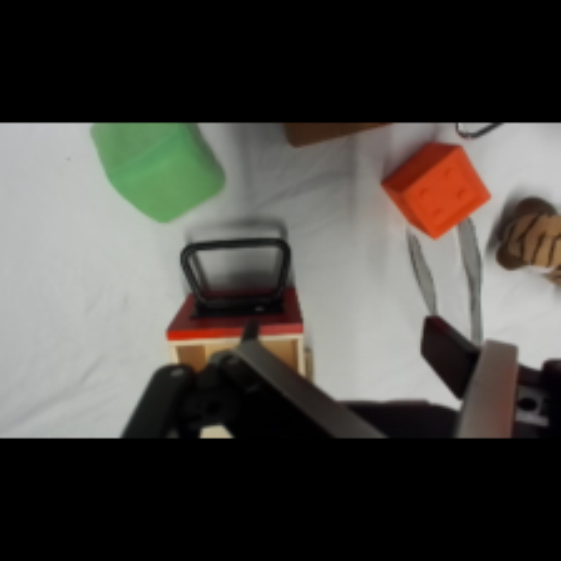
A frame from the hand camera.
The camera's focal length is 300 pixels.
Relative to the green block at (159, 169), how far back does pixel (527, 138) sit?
Pixel (527, 138) is farther by 0.045 m.

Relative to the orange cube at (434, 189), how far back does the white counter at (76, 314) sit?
The white counter at (76, 314) is farther by 0.091 m.

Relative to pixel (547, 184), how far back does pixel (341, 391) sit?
Pixel (341, 391) is farther by 0.108 m.

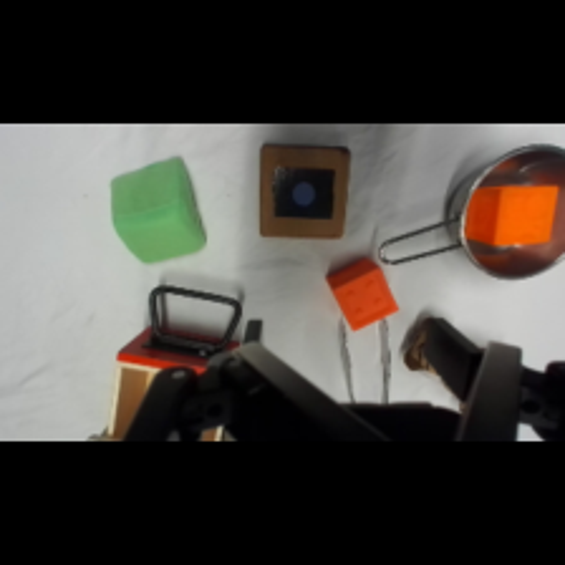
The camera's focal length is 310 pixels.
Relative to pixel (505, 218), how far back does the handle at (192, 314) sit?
The handle at (192, 314) is farther by 0.066 m.

